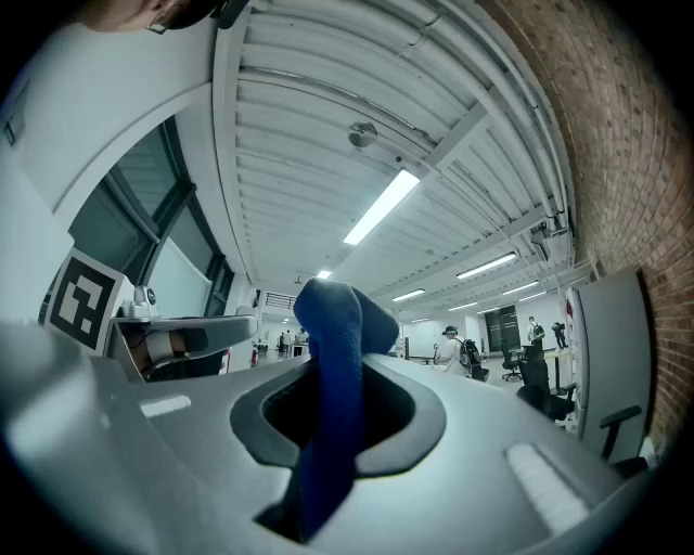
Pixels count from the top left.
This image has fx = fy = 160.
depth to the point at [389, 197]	135.9 centimetres
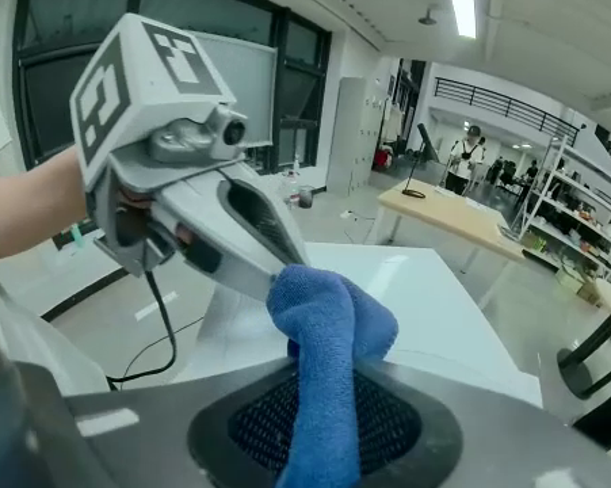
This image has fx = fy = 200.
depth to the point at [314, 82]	270.3 centimetres
